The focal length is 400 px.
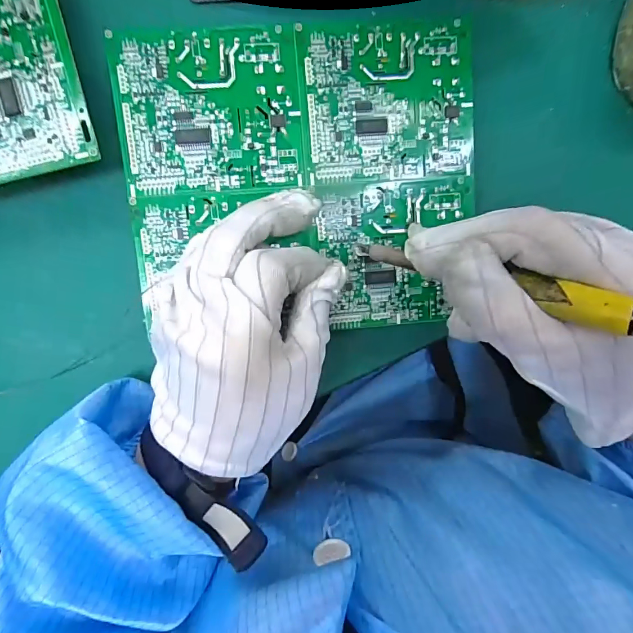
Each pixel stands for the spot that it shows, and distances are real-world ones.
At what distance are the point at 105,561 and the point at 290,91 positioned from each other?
0.853 ft

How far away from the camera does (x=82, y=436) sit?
0.612ft

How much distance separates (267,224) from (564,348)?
0.446 ft

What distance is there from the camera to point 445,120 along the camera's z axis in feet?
0.741

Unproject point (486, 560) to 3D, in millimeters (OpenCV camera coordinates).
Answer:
(84, 120, 197)

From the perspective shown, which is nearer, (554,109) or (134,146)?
(134,146)

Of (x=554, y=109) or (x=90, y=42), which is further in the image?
(x=554, y=109)

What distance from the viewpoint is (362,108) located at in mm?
221

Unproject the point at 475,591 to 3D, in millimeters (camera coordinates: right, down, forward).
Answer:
(74, 128, 186)

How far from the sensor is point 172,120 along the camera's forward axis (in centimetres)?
21.4

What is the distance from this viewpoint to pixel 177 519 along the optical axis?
18.6 cm

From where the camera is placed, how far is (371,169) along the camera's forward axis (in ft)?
0.741

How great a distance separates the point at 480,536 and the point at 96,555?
19.4 cm

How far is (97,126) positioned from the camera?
8.06 inches

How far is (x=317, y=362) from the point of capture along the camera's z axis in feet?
0.651

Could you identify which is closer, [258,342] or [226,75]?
[258,342]

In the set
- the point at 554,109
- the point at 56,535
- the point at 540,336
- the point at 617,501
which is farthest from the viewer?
the point at 554,109

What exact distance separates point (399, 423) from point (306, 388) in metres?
0.249

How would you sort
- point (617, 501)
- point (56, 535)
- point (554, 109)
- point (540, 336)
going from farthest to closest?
point (554, 109), point (617, 501), point (56, 535), point (540, 336)

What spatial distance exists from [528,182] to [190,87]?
0.214 metres

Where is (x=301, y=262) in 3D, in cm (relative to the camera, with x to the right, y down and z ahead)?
(-0.7, -2.6, 18.9)

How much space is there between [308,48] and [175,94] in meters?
0.076

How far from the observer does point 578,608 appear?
0.168 metres
